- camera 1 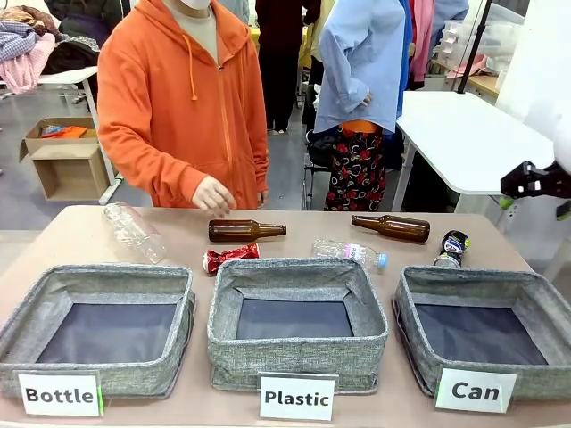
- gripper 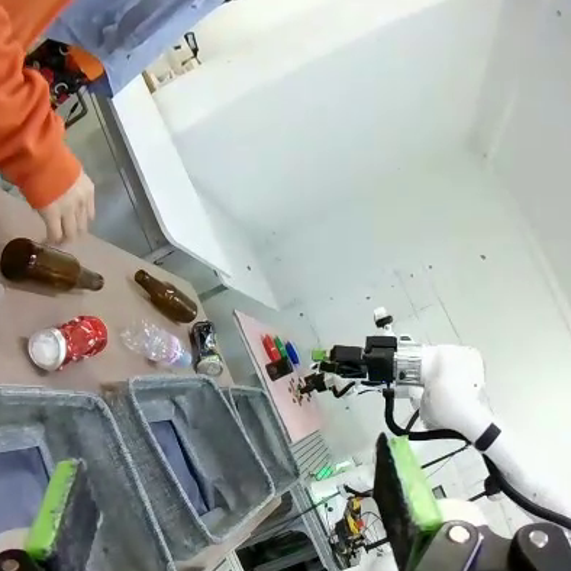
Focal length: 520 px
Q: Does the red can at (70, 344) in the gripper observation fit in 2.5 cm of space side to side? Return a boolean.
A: false
